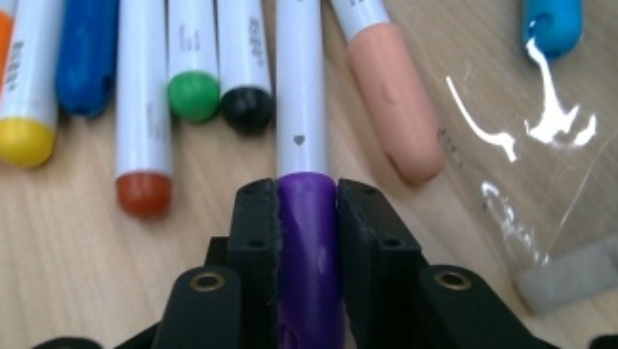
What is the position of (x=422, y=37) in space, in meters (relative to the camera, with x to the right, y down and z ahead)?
(0.040, -0.049, 0.152)

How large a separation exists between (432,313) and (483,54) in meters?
0.12

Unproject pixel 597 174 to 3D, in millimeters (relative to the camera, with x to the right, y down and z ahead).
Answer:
(87, 0, 133)

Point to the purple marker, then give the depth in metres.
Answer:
(298, 79), 0.104 metres

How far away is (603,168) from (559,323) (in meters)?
0.05

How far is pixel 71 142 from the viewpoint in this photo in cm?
12.2

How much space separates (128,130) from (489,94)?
0.375 feet

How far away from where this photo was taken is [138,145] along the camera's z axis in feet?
0.35

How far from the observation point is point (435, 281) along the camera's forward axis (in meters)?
0.07

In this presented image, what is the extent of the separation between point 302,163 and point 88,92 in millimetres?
70

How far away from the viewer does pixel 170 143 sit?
11.6 cm

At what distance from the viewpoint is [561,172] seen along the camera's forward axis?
0.434 ft

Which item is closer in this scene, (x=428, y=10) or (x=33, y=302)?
(x=33, y=302)

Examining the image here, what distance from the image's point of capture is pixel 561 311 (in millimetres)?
114

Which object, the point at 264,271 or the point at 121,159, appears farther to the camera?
the point at 121,159

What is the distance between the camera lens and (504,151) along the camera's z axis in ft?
0.44

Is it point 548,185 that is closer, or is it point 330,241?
point 330,241

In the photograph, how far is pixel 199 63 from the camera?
12.0 cm
